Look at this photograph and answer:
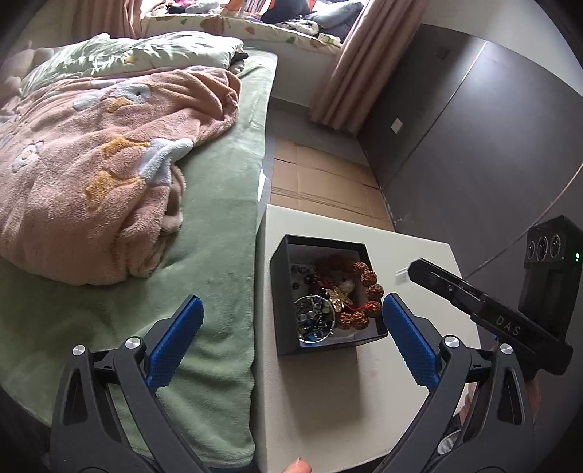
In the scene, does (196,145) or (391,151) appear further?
(391,151)

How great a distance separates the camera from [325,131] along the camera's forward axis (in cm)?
159.7

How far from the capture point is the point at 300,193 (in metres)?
1.084

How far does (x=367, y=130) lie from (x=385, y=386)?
5.826 ft

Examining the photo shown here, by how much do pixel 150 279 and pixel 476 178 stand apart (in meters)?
1.071

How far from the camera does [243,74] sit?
661 mm

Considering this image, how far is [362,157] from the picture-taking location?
1.550 metres

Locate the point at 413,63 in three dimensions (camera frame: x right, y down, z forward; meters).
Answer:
(0.839, -1.178, 1.033)

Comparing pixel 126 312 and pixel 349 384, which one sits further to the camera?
pixel 349 384

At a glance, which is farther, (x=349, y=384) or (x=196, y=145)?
(x=196, y=145)

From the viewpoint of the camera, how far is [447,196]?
2.729 ft

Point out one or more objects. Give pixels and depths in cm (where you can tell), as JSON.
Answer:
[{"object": "green sheet", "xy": [204, 233], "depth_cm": 27.4}, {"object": "dark wall", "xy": [473, 145], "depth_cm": 67.9}, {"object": "black jewelry box", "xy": [284, 291], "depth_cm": 21.6}, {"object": "cream table", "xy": [328, 407], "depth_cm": 19.0}, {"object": "pink fleece blanket", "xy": [91, 182]}]

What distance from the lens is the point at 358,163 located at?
58.05 inches

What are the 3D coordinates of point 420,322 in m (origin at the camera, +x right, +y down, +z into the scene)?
(0.058, 0.040, 0.083)

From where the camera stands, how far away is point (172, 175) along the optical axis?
0.852 feet

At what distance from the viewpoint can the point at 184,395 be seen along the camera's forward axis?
156mm

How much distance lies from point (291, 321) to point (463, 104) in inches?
47.55

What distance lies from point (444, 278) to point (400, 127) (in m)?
1.405
